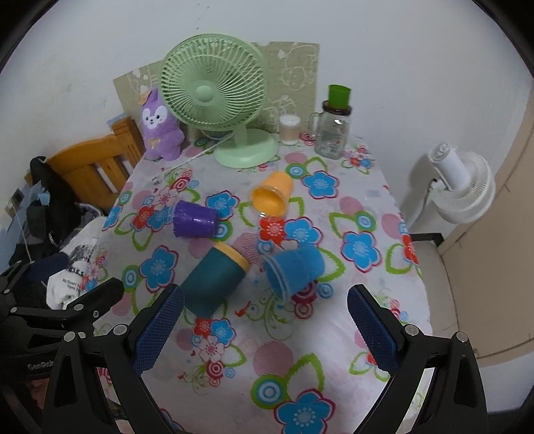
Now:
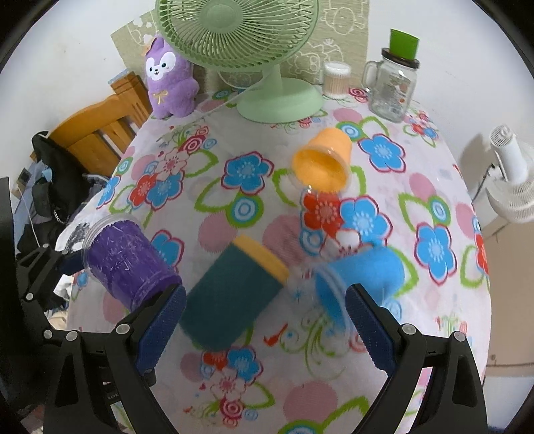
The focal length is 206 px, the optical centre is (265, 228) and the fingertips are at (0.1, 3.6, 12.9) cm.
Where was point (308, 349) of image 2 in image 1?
[266, 317]
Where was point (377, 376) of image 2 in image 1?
[320, 337]
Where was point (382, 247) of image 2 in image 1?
[314, 249]
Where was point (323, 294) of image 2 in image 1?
[272, 280]
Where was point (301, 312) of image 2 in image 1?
[259, 293]
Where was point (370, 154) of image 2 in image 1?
[310, 187]
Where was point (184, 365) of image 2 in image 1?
[179, 338]
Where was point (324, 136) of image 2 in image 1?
[273, 178]
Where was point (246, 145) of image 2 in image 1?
[220, 186]
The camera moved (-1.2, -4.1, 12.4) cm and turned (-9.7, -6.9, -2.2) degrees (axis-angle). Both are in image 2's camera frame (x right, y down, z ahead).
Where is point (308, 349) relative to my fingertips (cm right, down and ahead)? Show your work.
Match in image 1: (266, 317)
Lens distortion: too large to triangulate
Depth ≈ 18.4 cm
Right of the camera ≈ 4.5 cm
Down from the camera ≈ 12.6 cm
From the fingertips = (right, down, depth) − fingertips = (4.5, 12.6, 18.4) − (0.1, 3.6, 12.9) = (4.4, 9.0, 5.5) cm
Would the fingertips close on that exact spot? no
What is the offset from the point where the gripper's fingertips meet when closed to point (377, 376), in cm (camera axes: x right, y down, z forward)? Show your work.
Match in image 1: (320, 337)
Lens distortion: too large to triangulate
Depth ≈ 15.5 cm
Right of the camera ≈ 12.2 cm
Down from the camera ≈ 16.1 cm
From the fingertips = (right, down, depth) − fingertips = (12.2, 16.1, 15.5) − (0.1, 3.6, 12.9) = (12.1, 12.5, 2.6) cm
Would the fingertips close on that exact spot? no
